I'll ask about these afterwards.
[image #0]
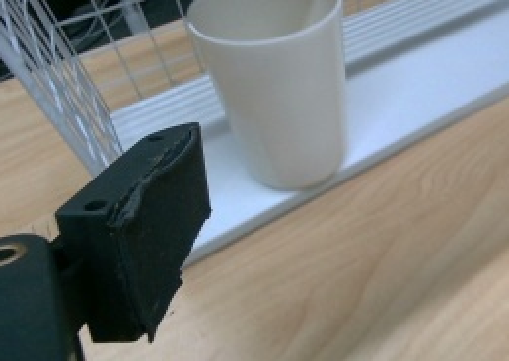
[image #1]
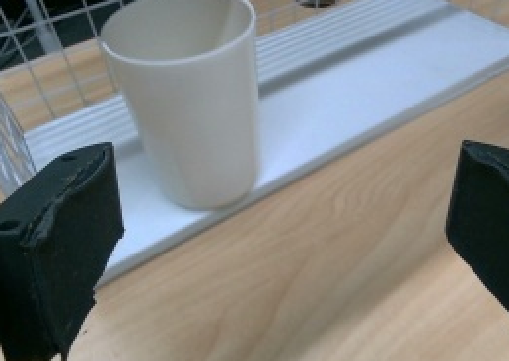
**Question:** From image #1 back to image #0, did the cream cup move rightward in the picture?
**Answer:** yes

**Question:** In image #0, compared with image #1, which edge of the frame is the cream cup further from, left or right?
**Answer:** left

